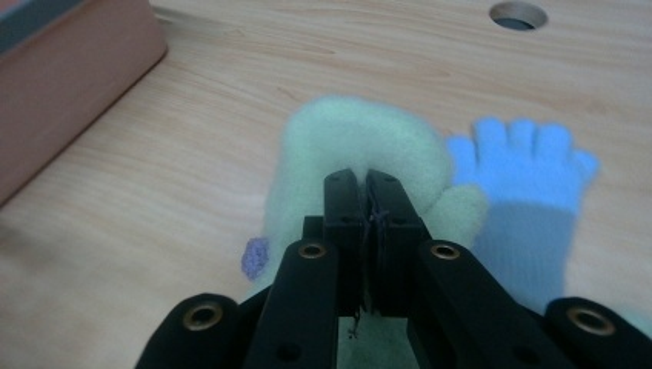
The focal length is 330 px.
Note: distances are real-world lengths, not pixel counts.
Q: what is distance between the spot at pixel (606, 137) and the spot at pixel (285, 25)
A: approximately 274 millimeters
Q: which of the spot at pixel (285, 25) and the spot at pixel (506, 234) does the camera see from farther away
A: the spot at pixel (285, 25)
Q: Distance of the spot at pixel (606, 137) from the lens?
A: approximately 220 millimeters
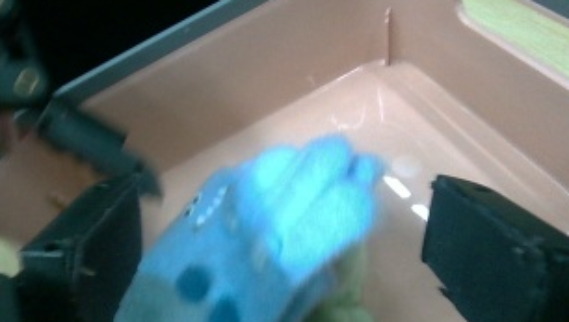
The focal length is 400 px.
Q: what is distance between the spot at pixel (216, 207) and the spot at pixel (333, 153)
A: approximately 53 millimeters
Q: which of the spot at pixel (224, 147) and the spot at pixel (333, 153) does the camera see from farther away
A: the spot at pixel (224, 147)
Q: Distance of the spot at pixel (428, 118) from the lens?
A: approximately 252 millimeters
